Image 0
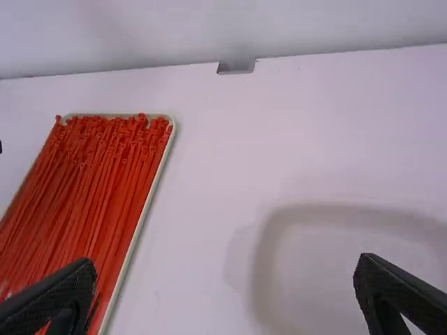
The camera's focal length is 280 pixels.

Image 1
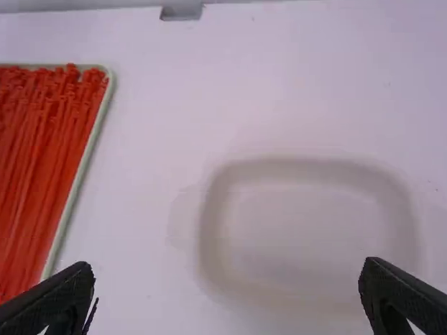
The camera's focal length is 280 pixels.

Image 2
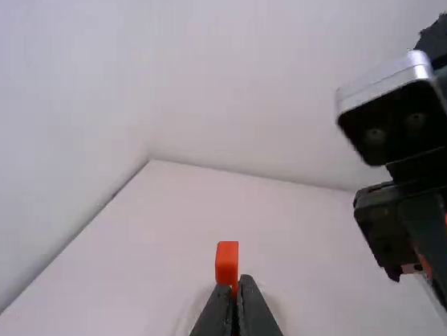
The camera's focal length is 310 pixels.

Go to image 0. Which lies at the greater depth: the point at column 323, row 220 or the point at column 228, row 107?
point at column 228, row 107

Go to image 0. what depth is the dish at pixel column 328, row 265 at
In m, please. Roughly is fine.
0.28

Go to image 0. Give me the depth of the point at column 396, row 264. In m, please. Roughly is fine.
0.26

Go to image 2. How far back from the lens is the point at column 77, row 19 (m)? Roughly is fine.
0.53

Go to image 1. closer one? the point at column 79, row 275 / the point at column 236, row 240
point at column 79, row 275

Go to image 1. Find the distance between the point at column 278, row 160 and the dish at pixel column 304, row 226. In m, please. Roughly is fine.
0.07

